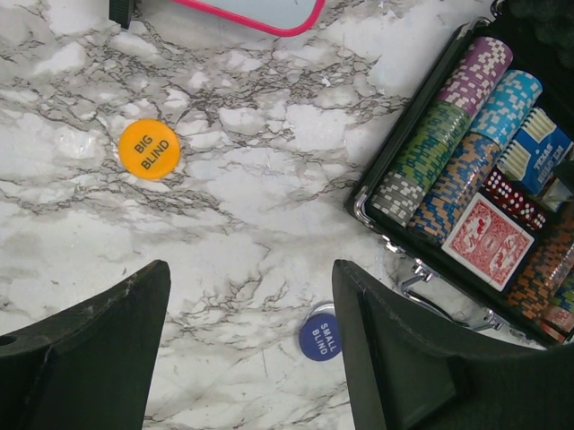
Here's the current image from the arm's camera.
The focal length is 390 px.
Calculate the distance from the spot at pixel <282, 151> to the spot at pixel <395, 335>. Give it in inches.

11.0in

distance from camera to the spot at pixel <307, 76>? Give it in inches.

13.5in

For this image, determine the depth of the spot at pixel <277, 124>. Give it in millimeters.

342mm

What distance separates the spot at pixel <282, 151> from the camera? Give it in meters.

0.347m

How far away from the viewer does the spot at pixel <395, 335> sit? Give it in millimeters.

80mm

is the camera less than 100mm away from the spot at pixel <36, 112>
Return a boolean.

false

